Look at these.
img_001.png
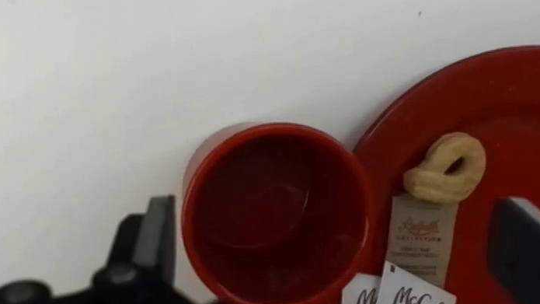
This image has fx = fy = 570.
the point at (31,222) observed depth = 33 centimetres
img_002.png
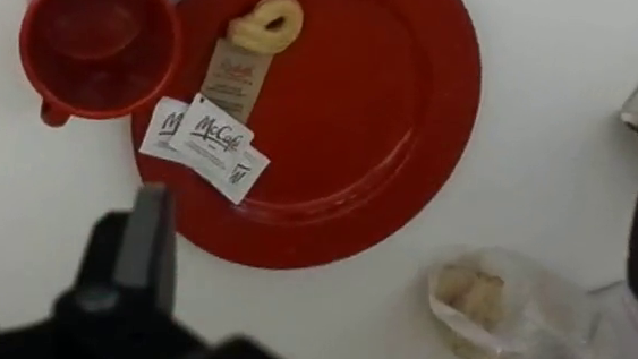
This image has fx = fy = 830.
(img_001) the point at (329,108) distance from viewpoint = 35 centimetres
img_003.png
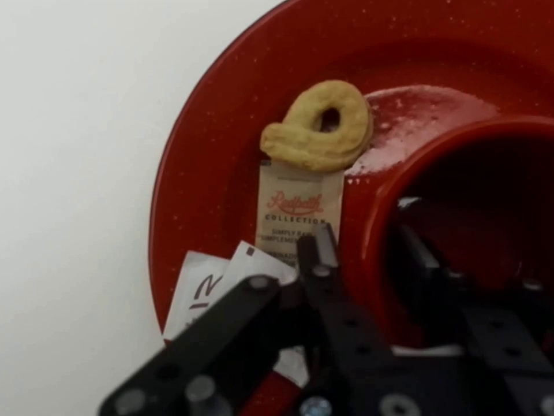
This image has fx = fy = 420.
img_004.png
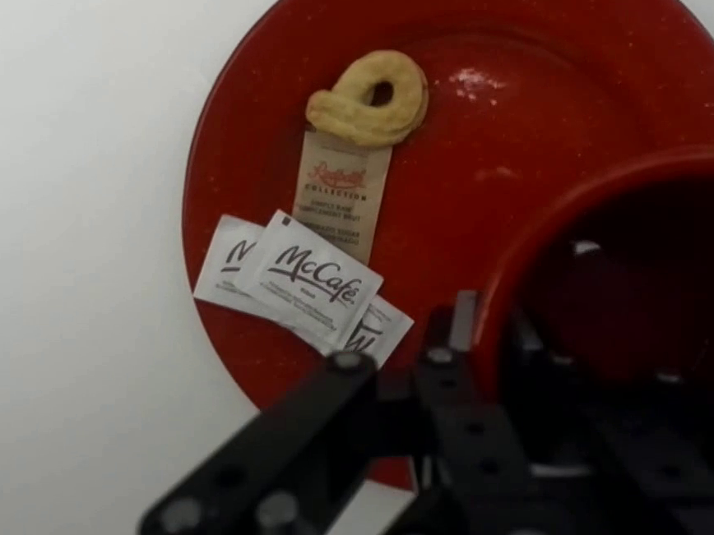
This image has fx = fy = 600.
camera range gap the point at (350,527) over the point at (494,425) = 23 centimetres
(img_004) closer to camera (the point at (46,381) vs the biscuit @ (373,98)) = the biscuit @ (373,98)
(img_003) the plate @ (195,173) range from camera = 20 centimetres
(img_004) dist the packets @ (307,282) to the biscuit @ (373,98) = 9 centimetres
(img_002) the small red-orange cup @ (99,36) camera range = 52 centimetres
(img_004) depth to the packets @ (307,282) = 29 centimetres
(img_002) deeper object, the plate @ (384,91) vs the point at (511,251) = the point at (511,251)
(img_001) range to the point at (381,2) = 35 centimetres
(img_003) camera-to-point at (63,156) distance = 23 centimetres
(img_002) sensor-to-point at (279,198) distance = 62 centimetres
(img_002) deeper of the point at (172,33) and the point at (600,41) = the point at (600,41)
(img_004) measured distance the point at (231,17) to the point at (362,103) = 8 centimetres
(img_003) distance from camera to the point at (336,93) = 20 centimetres
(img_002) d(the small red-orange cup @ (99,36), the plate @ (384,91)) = 21 centimetres
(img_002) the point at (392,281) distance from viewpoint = 70 centimetres
